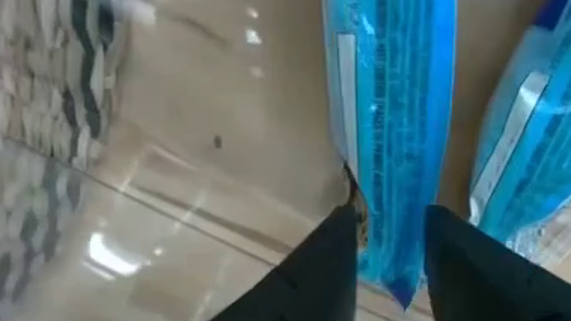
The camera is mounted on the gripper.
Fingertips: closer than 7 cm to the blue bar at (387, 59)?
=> Yes
